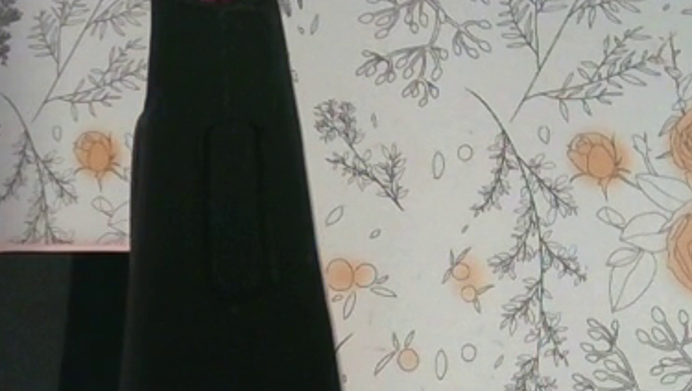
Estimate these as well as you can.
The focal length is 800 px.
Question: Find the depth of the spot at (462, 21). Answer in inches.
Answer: About 14 inches.

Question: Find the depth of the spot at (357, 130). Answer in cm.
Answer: About 34 centimetres.

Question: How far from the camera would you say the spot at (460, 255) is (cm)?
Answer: About 33 centimetres.

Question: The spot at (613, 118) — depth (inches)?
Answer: About 13 inches.

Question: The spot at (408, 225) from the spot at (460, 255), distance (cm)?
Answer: About 2 centimetres.

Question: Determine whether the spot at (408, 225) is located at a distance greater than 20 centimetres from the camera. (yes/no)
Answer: Yes.

